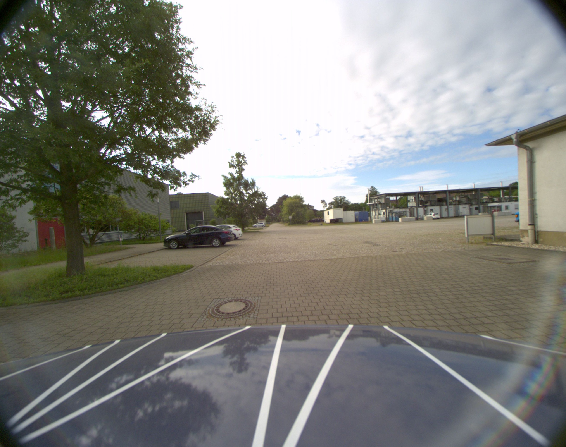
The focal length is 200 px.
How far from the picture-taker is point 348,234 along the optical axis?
21.0 m

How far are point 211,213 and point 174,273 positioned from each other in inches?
1986

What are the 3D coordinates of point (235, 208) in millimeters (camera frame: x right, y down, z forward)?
(-8129, -2778, 32914)

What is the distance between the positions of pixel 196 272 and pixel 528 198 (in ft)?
40.7

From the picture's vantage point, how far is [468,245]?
907 centimetres

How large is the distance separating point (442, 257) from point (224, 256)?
925 cm

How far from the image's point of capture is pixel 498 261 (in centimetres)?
617

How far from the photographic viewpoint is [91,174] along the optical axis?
473cm

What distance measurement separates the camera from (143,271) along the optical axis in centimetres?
676

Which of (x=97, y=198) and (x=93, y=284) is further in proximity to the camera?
(x=97, y=198)

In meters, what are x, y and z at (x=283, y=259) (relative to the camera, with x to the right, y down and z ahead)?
(-0.03, 1.44, 8.51)

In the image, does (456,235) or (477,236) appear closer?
(477,236)

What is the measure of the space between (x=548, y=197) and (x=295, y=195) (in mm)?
61521

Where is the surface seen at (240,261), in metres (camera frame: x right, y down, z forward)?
(-1.88, 1.53, 8.51)

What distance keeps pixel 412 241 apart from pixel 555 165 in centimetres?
635

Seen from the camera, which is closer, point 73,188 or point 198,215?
point 73,188

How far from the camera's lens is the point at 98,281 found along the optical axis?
17.8ft

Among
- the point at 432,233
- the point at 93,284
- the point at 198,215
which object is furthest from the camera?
the point at 198,215

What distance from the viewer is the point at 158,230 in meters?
19.3

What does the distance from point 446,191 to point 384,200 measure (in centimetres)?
1498

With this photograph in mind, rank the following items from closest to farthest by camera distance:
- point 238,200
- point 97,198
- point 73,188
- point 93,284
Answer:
point 93,284 < point 73,188 < point 97,198 < point 238,200

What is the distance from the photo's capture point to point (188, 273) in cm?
658

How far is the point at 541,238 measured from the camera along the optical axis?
7.21 m
